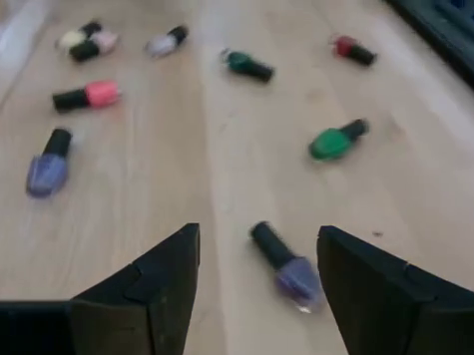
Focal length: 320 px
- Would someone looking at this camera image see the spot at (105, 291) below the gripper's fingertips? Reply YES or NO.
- YES
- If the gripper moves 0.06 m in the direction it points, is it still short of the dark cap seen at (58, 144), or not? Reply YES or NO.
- YES
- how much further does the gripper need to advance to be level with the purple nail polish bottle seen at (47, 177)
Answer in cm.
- 12.1 cm
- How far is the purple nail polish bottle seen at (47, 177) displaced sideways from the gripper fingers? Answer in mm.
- left by 139 mm
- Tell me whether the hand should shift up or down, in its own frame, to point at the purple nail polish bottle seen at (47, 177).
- down
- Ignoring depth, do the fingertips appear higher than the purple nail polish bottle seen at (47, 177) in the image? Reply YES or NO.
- NO
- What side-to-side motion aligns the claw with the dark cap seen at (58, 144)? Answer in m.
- left by 0.142 m
